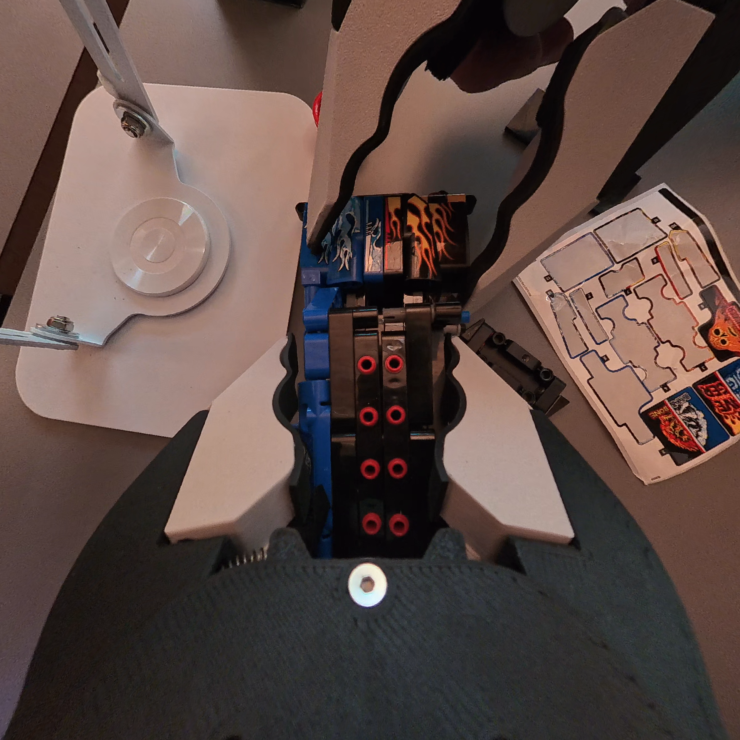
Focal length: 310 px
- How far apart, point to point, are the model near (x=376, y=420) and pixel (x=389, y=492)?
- Estimated: 2.2cm.
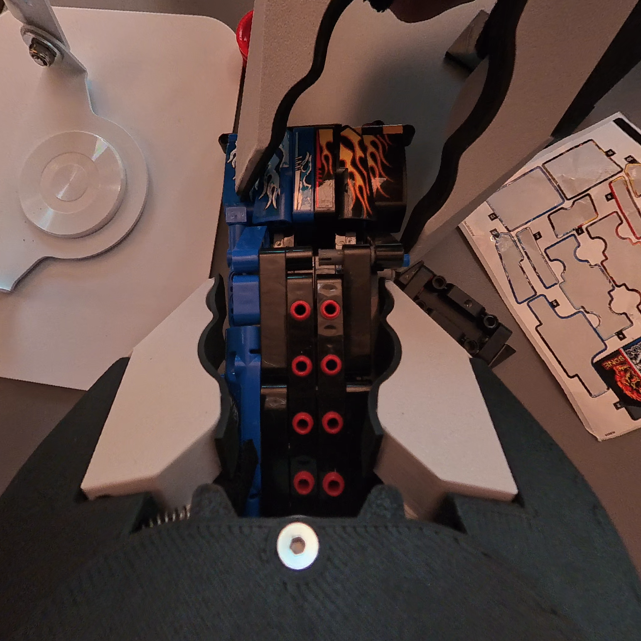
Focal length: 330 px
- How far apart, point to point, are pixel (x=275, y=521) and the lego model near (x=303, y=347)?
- Estimated: 5.0cm.
